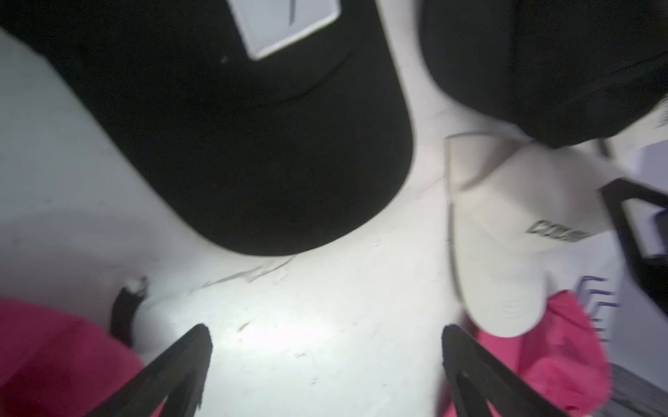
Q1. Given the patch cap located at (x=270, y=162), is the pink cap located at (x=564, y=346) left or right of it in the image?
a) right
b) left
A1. a

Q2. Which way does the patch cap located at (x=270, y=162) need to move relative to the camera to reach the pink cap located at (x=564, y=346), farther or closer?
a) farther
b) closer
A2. a

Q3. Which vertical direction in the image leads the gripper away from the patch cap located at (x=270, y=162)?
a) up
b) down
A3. b

